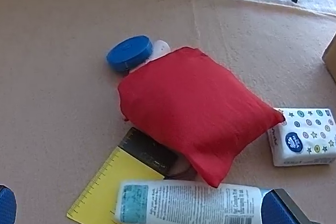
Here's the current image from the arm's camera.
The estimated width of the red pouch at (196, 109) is 11.7 cm.
